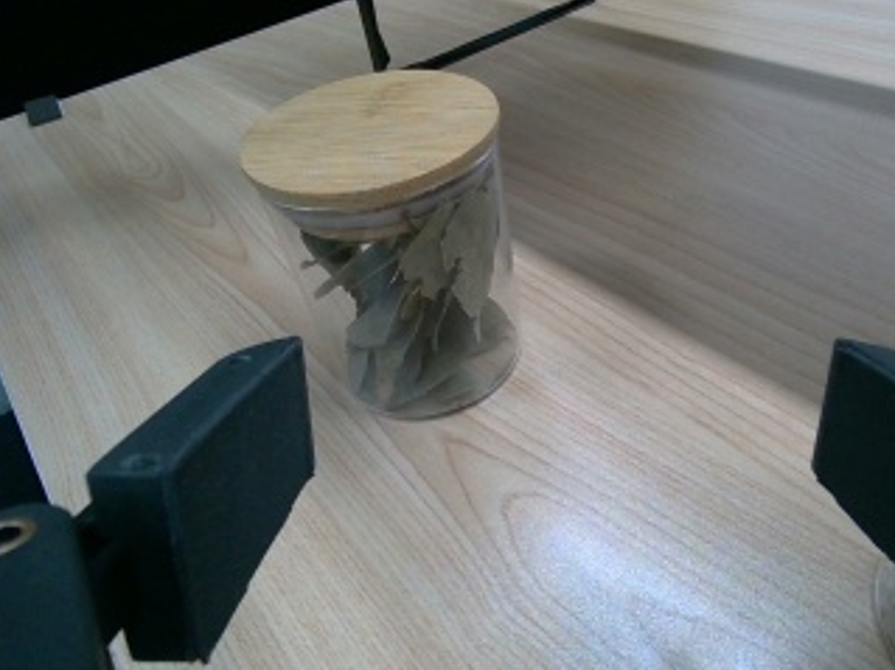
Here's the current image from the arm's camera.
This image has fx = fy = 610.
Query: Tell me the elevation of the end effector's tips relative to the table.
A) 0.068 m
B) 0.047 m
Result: A) 0.068 m
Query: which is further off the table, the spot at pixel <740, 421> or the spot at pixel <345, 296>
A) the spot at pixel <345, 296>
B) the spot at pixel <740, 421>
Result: A) the spot at pixel <345, 296>
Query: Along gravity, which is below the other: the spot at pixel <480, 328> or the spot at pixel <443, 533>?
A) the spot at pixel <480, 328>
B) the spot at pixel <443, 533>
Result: B) the spot at pixel <443, 533>
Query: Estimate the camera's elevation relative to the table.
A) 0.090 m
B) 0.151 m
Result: B) 0.151 m
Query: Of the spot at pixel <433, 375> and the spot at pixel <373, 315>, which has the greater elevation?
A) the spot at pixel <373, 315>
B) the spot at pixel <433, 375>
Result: A) the spot at pixel <373, 315>
